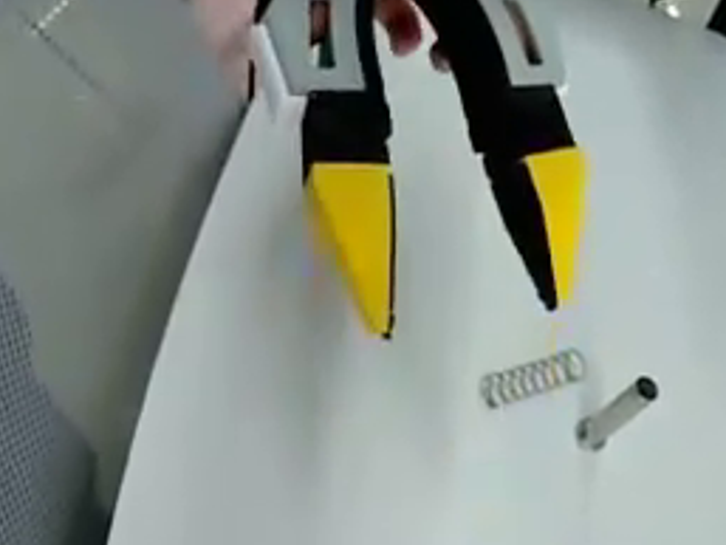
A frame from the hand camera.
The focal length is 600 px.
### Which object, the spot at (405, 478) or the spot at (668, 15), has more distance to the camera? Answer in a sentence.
Measured from the camera, the farther of the spot at (405, 478) and the spot at (668, 15) is the spot at (668, 15).

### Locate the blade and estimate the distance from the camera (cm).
I don't see the blade anywhere in the frame.

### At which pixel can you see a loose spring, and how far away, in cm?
(529, 379), 27.6 centimetres

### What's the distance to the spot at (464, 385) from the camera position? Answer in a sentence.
The distance between the lens and the spot at (464, 385) is 27.3 centimetres.

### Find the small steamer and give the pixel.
I can't find the small steamer in this picture.

